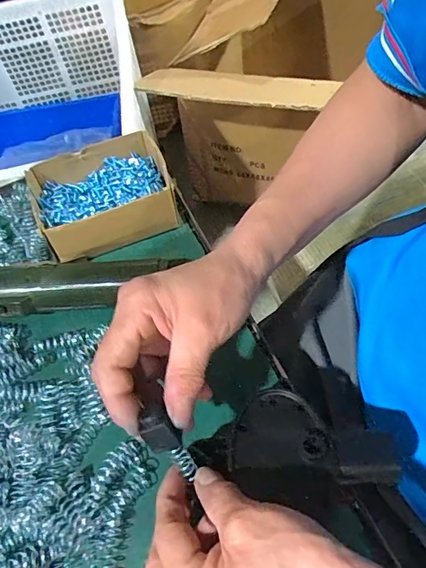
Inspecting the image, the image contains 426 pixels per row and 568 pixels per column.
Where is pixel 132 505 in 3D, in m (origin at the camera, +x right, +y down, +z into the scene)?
(-0.055, 0.153, 0.313)

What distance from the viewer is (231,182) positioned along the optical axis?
1207 mm

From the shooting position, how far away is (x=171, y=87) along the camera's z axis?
0.93 m

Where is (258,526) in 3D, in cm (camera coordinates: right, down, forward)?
(2.2, 11.8, 22.0)

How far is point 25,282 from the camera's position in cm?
39.0

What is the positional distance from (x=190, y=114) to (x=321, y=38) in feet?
2.88

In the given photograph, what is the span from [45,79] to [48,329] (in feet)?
3.52

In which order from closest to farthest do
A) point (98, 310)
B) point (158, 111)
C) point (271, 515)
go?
point (271, 515), point (98, 310), point (158, 111)

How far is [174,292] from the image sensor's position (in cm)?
26.0

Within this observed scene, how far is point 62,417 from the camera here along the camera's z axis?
350 millimetres

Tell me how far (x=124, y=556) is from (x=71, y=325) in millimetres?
186

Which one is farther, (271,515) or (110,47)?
(110,47)

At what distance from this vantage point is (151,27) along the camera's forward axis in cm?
130.5

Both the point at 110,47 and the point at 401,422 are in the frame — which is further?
the point at 110,47

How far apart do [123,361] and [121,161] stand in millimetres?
272

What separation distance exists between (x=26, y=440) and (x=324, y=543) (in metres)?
0.23

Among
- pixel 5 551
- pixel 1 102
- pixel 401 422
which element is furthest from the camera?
pixel 1 102

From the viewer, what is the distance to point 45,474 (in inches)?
12.80

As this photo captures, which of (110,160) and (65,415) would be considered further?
(110,160)

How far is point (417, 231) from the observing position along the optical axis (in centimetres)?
37.5

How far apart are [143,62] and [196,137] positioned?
424 millimetres

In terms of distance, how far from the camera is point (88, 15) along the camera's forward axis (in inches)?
43.50

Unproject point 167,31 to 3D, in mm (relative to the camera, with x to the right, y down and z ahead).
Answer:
(-135, -750, 1345)
